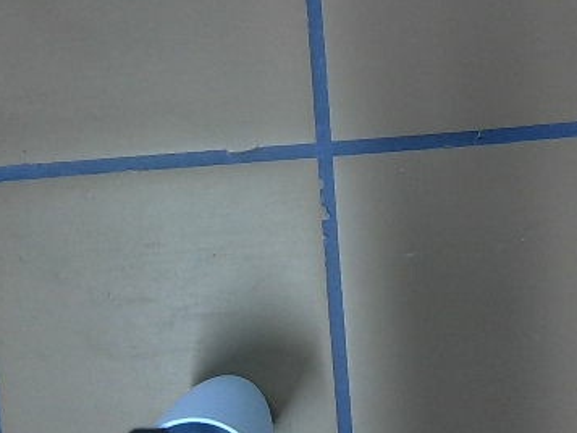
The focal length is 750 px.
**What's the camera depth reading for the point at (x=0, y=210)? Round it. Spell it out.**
twenty inches

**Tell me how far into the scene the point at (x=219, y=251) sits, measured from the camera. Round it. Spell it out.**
twenty inches

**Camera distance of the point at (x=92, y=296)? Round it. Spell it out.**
twenty inches

